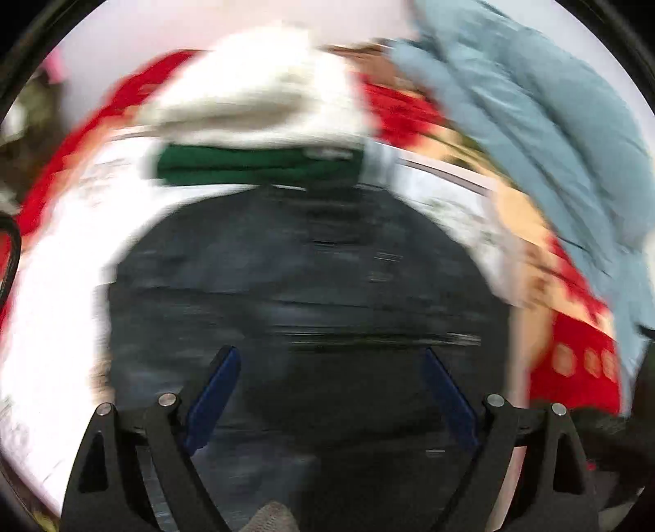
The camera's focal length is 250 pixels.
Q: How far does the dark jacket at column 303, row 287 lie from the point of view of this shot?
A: 28.5 cm
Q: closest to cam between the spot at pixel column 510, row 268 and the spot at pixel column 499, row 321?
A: the spot at pixel column 499, row 321
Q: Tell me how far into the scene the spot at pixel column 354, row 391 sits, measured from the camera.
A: 24.2 cm
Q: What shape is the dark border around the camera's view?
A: Round
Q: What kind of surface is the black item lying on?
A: A patterned cloth in red, white and orange
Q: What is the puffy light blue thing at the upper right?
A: A comforter or quilt
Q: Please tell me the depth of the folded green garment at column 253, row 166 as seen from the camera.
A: 29.9 cm
